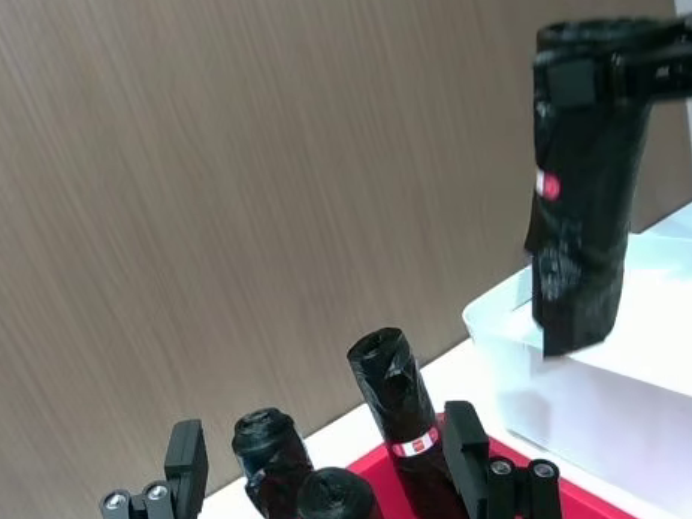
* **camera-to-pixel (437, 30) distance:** 0.62 m
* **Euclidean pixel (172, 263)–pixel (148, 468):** 0.19 m
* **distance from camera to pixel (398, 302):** 0.65 m
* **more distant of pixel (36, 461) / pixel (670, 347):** Pixel (670, 347)
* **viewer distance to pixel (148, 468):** 0.54 m
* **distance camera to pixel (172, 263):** 0.52 m
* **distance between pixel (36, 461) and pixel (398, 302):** 0.38 m
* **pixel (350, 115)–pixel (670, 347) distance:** 0.37 m
